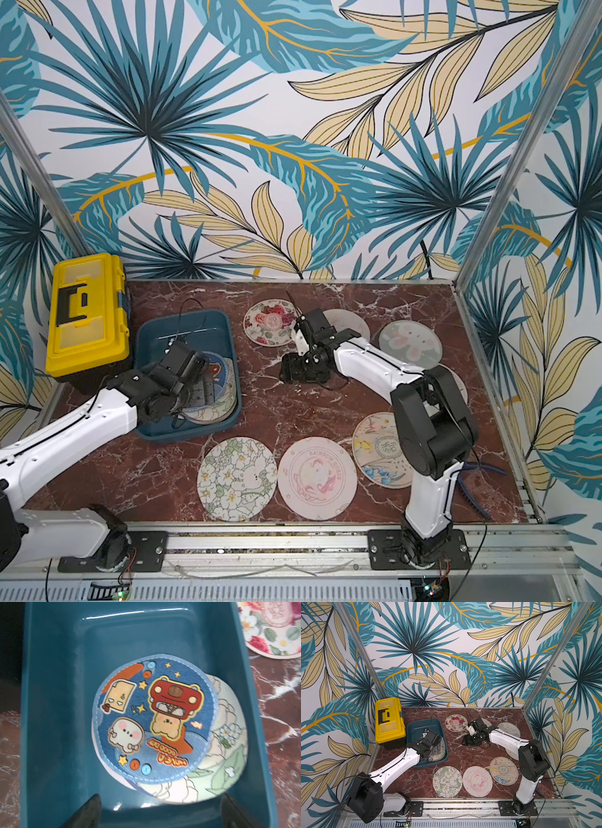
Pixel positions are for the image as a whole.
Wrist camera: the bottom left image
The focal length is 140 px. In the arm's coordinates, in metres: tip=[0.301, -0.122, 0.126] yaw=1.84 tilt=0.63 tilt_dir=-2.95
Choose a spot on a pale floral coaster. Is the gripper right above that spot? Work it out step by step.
Pale floral coaster: at (225, 761)
Going straight down, the gripper lands at: (156, 773)
Gap right in the image: about 0.087 m
Gap up in the image: about 0.016 m
Image right, in the arm's axes = (cos(yaw), sin(yaw)) = (cos(1.84), sin(1.84)) = (-0.266, 0.964)
Image up, in the arm's axes = (-sin(yaw), cos(yaw)) = (-0.964, -0.266)
Move = gap right * image right + gap up * image up = 0.087 * (-0.266, 0.964) + 0.016 * (-0.964, -0.266) = (-0.039, 0.080) m
New position = tip + move = (0.301, -0.122) + (-0.039, 0.080) = (0.262, -0.042) m
Distance to move = sqrt((-0.039)^2 + 0.080^2) = 0.089 m
Lined up (within 0.02 m)? 0.089 >= 0.02, so no
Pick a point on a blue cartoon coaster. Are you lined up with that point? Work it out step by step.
Blue cartoon coaster: at (153, 719)
Going straight down, the gripper lands at: (156, 773)
Gap right in the image: about -0.004 m
Gap up in the image: about 0.069 m
Image right, in the arm's axes = (cos(yaw), sin(yaw)) = (cos(1.84), sin(1.84)) = (-0.266, 0.964)
Image up, in the arm's axes = (-sin(yaw), cos(yaw)) = (-0.964, -0.266)
Move = gap right * image right + gap up * image up = -0.004 * (-0.266, 0.964) + 0.069 * (-0.964, -0.266) = (-0.065, -0.022) m
New position = tip + move = (0.301, -0.122) + (-0.065, -0.022) = (0.236, -0.144) m
Distance to move = sqrt((-0.065)^2 + (-0.022)^2) = 0.069 m
Lined up (within 0.02 m)? 0.069 >= 0.02, so no
